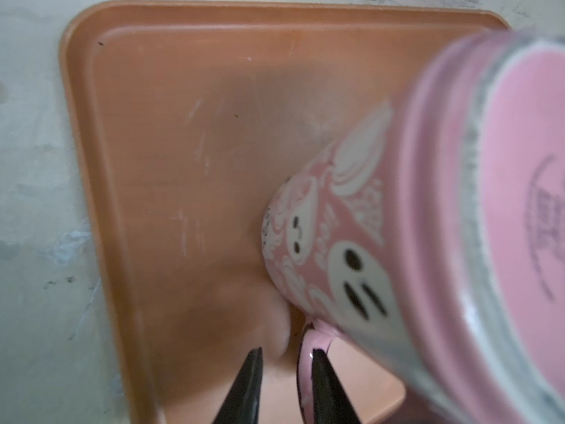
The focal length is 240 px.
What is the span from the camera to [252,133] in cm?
15.2

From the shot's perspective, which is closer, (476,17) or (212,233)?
(212,233)

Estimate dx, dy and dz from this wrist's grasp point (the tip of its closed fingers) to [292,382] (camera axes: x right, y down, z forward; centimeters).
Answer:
(0.5, 4.4, 4.5)

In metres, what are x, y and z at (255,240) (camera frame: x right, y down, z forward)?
(-0.017, 0.016, 0.144)

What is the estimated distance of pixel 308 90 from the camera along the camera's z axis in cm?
16.7

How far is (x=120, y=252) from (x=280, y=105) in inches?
4.88

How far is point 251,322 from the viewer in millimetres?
138

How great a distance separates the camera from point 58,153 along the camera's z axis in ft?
0.412

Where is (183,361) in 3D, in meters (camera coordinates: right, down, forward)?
(-0.051, 0.072, 0.126)

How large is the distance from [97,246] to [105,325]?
0.128ft

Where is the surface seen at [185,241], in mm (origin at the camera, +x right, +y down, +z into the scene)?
(-54, 15, 133)

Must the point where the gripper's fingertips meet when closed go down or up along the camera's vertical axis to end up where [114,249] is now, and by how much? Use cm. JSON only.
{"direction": "up", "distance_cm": 3.1}

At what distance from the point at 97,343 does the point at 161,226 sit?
6.0 cm

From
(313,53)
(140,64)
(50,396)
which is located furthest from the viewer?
(313,53)

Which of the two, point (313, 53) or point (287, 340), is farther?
point (313, 53)

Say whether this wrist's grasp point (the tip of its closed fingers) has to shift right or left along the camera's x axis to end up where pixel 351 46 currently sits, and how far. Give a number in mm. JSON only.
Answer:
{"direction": "right", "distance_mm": 54}

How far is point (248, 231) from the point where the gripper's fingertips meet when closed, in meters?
0.064

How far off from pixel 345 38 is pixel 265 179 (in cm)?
12.9

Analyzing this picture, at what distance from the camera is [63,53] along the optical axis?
12.0 centimetres

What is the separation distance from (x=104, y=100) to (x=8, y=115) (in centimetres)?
4.4

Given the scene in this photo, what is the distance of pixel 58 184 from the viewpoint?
0.124m

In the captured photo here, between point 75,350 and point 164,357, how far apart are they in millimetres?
40

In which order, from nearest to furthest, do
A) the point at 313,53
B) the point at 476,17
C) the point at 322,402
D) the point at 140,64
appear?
the point at 322,402 → the point at 140,64 → the point at 313,53 → the point at 476,17

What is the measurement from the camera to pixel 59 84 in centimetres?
12.9

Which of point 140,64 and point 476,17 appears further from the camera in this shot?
point 476,17

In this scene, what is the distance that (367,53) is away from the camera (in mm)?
187

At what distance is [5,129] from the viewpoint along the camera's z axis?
121 mm
